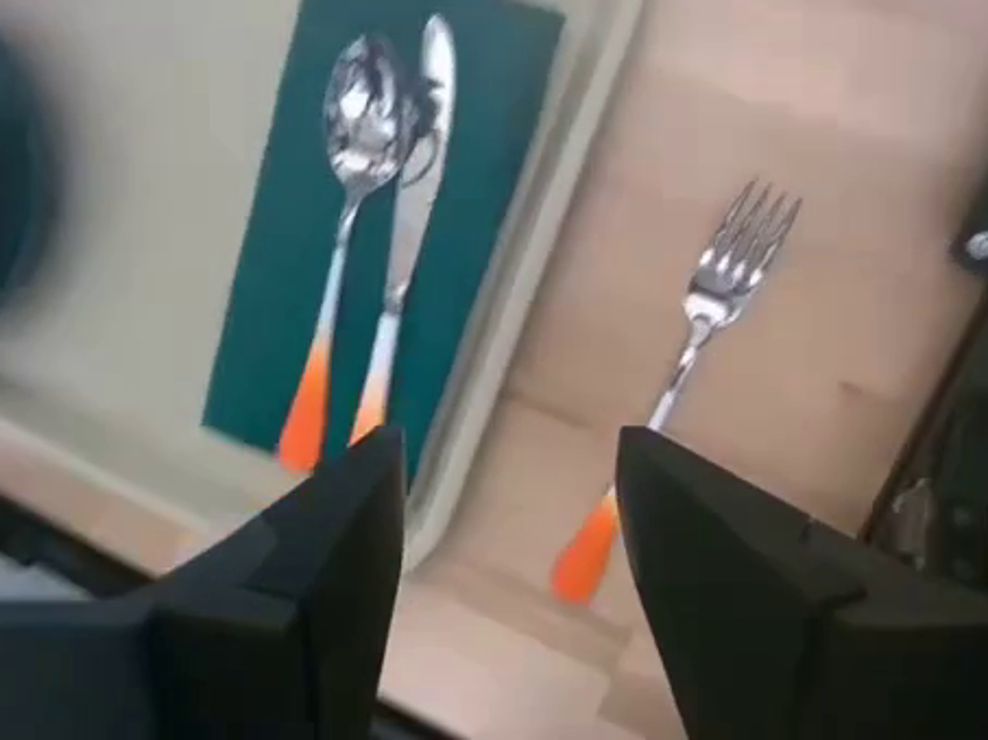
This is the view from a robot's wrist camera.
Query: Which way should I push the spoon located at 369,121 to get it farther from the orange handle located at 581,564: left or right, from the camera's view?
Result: Left
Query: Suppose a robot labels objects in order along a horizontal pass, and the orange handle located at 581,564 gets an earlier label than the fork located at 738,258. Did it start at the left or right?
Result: Left
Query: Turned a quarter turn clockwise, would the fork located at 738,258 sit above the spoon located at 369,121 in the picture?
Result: No
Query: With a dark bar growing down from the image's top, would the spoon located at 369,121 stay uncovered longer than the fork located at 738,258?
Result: No
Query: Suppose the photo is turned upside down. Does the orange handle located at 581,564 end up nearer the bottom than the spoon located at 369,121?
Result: No
